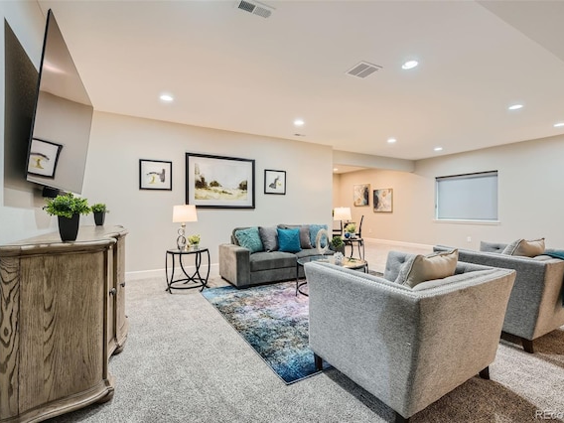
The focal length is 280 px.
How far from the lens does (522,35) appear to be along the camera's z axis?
7.44 ft

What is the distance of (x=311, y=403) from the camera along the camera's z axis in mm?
1627

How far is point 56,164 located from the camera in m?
1.92

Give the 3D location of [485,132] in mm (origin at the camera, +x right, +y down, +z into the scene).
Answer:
(3791, -1473, 5203)

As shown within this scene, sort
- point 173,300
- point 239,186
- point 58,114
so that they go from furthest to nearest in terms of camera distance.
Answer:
point 239,186, point 173,300, point 58,114

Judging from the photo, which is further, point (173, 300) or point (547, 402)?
point (173, 300)

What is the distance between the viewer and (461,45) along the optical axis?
94.6 inches

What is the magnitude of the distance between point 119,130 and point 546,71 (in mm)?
5393

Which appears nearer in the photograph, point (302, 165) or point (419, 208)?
point (302, 165)

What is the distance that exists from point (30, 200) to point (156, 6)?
1609mm

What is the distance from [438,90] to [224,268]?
12.3ft

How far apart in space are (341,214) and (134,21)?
441cm

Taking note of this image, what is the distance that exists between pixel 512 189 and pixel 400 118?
12.0 ft

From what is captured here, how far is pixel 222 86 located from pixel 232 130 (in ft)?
6.05

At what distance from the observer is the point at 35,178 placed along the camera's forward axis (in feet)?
5.51

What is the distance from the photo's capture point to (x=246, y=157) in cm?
528

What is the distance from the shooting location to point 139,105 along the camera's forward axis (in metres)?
3.85

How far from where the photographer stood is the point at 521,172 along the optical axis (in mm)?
5922

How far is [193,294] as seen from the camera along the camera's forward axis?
368 cm

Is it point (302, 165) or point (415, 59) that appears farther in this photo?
point (302, 165)

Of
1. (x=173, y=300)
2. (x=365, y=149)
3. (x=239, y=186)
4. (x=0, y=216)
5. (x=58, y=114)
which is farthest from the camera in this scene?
(x=365, y=149)

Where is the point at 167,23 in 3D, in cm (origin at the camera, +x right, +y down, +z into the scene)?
(-89, -146, 216)

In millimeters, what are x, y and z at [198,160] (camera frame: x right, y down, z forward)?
(-1441, -878, 4789)
